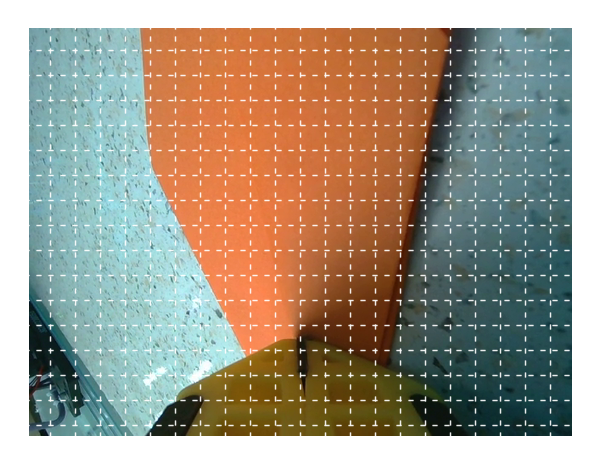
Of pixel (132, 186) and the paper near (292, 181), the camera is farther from pixel (132, 186).
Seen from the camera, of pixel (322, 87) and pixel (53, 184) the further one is pixel (53, 184).
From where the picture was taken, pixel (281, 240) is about 8.5 centimeters away.
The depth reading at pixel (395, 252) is 6.6 centimeters.
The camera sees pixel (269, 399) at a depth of 7.1 centimeters.
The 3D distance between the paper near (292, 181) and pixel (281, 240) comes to 1.6 centimeters.
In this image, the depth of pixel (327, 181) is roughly 7.0 centimeters.
